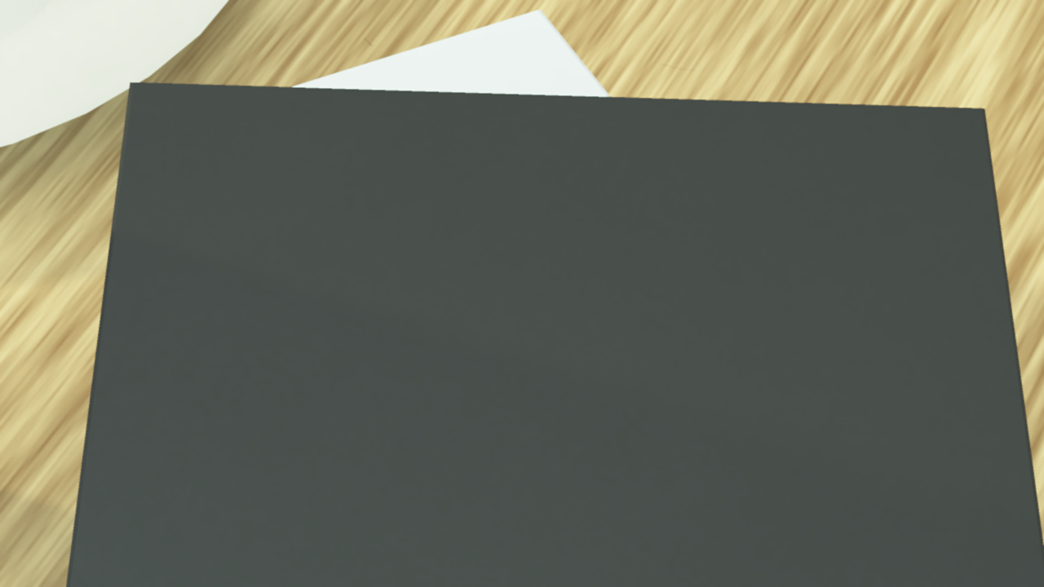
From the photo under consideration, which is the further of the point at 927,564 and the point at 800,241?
the point at 800,241

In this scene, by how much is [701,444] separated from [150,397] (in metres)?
0.100

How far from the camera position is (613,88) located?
2.745 feet

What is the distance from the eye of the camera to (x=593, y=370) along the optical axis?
0.649 meters

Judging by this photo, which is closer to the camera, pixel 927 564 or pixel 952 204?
pixel 927 564

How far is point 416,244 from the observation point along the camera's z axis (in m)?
0.671

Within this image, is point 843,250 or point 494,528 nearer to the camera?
point 494,528

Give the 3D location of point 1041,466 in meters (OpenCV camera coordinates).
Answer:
(0.111, 0.037, 0.754)

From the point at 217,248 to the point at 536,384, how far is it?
69 mm

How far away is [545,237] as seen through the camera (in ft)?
2.211

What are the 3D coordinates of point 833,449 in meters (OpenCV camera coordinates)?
(0.056, 0.028, 0.637)

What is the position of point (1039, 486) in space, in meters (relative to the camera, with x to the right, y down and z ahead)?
(0.110, 0.041, 0.750)

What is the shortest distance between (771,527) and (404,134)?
121 millimetres

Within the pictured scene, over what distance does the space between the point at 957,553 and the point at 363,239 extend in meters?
0.131

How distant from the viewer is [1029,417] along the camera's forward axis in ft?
2.508

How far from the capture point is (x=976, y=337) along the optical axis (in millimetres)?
659

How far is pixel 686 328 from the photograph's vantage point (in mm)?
658

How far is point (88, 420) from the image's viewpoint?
636 mm

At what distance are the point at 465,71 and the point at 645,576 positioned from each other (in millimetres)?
181

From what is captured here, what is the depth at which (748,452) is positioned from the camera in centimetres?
63.6

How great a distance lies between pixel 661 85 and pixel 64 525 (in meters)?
0.193
